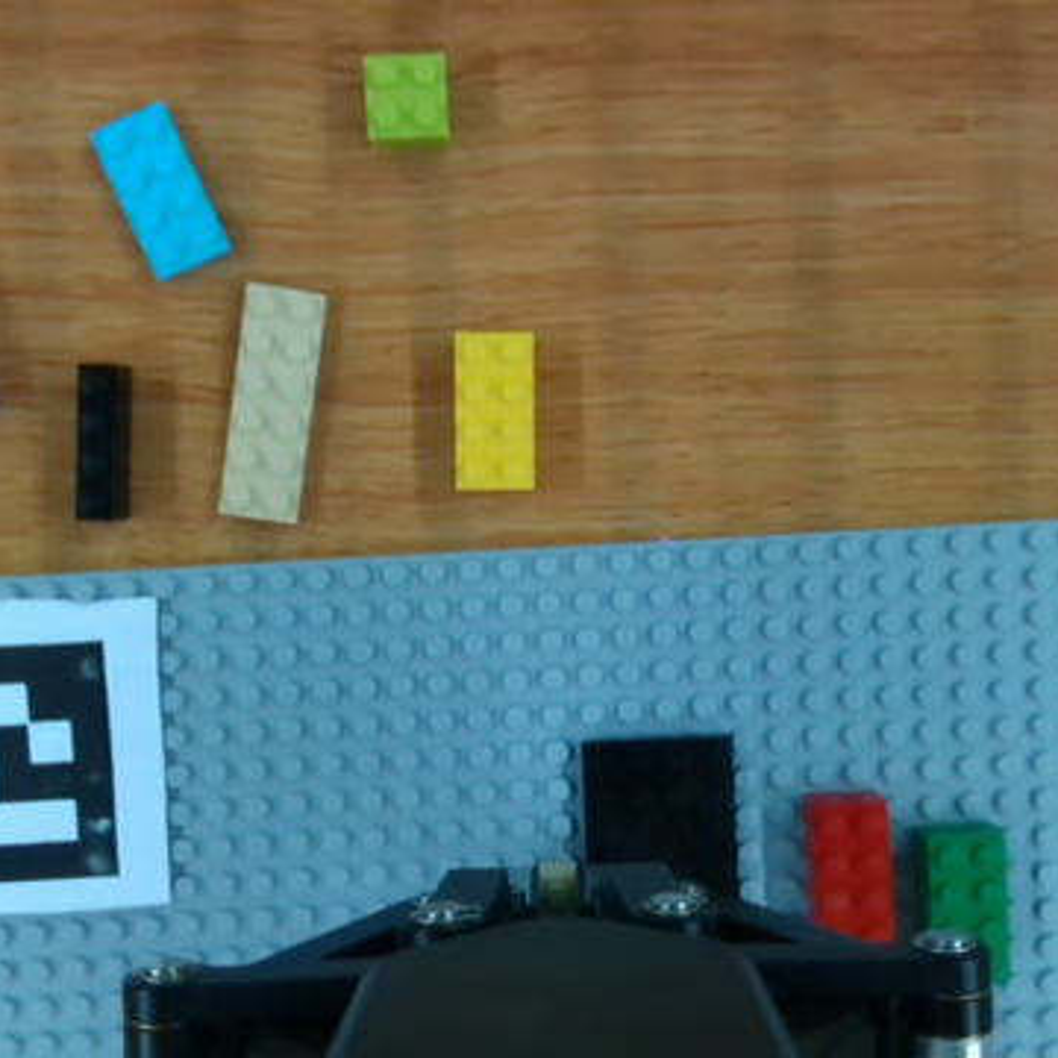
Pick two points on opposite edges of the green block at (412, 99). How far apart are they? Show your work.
Physical span ≈ 1.6 cm
Endpoints: (365, 99), (448, 99)
Span in pixels = 448 - 365 = 83 px
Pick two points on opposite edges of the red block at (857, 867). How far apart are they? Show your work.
Physical span ≈ 1.7 cm
Endpoints: (809, 870), (891, 866)
Span in pixels = sqrt((891 - 809)^2 + (870 - 866)^2) = 82 px
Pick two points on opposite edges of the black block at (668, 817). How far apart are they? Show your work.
Physical span ≈ 3.0 cm
Endpoints: (586, 820), (733, 815)
Span in pixels = sqrt((733 - 586)^2 + (820 - 815)^2) = 147 px
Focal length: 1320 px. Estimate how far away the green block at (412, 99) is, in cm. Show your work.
Depth = focal length * physical span / span in pixels = 1320 * 1.6 / 83 = 25.4 cm
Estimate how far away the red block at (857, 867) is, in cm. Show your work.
Depth = focal length * physical span / span in pixels = 1320 * 1.7 / 82 = 27.4 cm
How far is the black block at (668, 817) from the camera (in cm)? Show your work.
Depth = focal length * physical span / span in pixels = 1320 * 3.0 / 147 = 26.9 cm
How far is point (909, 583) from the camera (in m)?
0.281
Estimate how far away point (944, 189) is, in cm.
27.7
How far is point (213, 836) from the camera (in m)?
0.282
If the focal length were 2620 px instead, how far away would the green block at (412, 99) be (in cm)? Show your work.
Depth = focal length * physical span / span in pixels = 2620 * 1.6 / 83 = 50.5 cm
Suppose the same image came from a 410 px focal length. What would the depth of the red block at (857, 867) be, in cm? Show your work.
Depth = focal length * physical span / span in pixels = 410 * 1.7 / 82 = 8.5 cm
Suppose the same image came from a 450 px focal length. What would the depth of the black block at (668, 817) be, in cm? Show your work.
Depth = focal length * physical span / span in pixels = 450 * 3.0 / 147 = 9.2 cm
